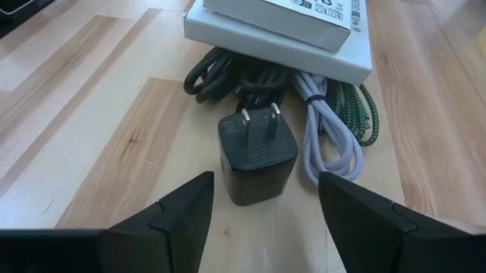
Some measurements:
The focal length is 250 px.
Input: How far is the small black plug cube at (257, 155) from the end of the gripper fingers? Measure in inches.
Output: 0.5 in
